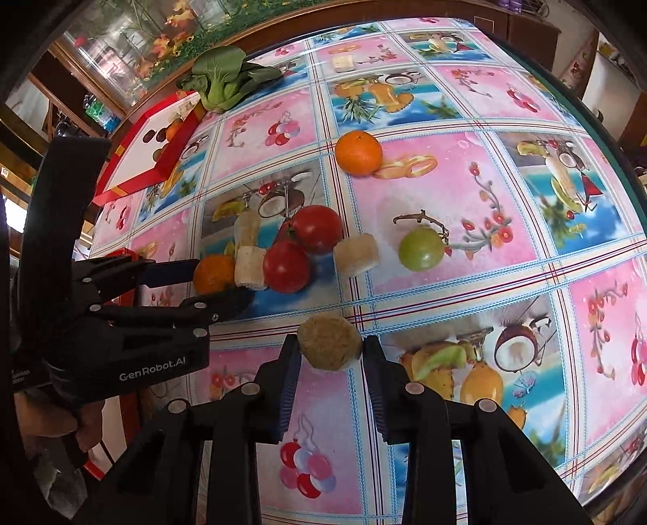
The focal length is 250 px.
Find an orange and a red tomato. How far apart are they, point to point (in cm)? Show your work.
Orange: at (358, 152), depth: about 15.9 cm
Red tomato: at (318, 226), depth: about 14.6 cm
Gap in the image plane: about 6.4 cm
Depth gap = 15.9 - 14.6 = 1.3 cm
Distance = sqrt(gap in the image plane^2 + depth gap^2) = sqrt(6.4^2 + 1.3^2) = 6.5 cm
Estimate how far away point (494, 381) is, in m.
0.117
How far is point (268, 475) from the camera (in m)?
0.132
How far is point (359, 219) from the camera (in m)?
0.172
